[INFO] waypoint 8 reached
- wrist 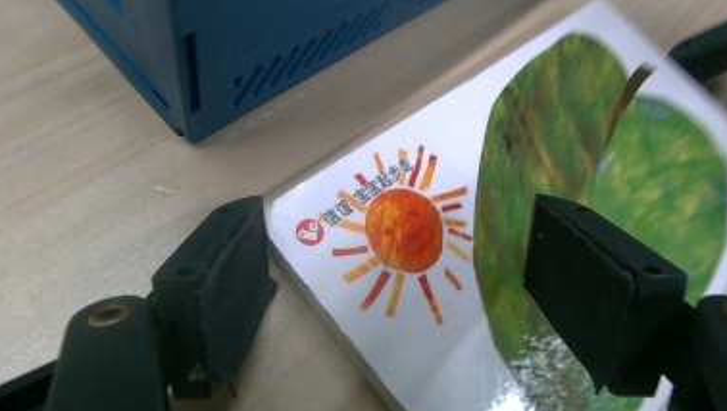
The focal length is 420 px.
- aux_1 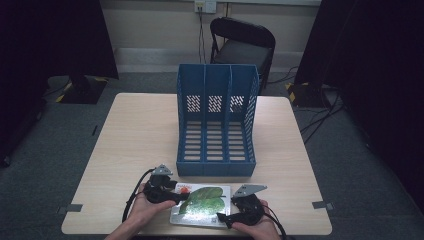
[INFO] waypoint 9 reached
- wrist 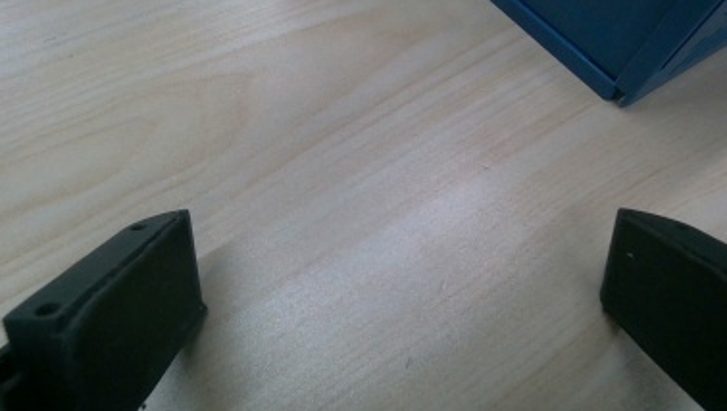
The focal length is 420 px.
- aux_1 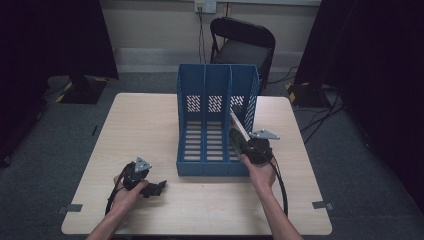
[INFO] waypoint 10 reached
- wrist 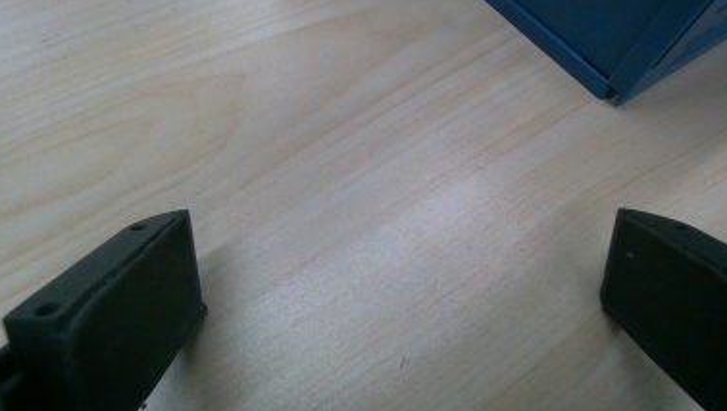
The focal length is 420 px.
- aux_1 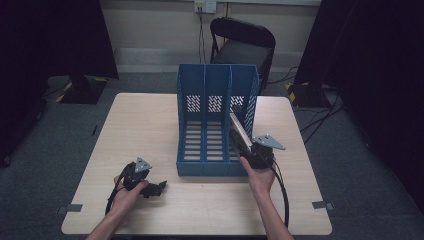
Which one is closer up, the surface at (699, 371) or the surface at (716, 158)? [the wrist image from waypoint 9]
The surface at (699, 371)
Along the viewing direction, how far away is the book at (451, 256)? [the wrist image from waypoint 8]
Approx. 4.7 inches
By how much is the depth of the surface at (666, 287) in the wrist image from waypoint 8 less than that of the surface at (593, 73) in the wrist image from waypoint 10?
2.3 inches
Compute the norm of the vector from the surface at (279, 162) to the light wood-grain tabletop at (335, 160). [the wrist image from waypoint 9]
Approx. 0.6 inches
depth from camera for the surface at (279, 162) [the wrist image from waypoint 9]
Approx. 4.4 inches
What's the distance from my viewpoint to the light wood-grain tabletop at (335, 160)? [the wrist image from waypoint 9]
Approx. 4.4 inches
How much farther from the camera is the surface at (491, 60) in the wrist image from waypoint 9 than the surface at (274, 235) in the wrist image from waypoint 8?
1.0 inches
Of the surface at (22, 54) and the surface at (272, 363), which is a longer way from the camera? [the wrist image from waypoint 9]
The surface at (22, 54)
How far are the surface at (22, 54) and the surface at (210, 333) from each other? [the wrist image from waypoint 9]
Approx. 4.4 inches
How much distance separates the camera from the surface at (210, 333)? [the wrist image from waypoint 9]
Approx. 3.6 inches
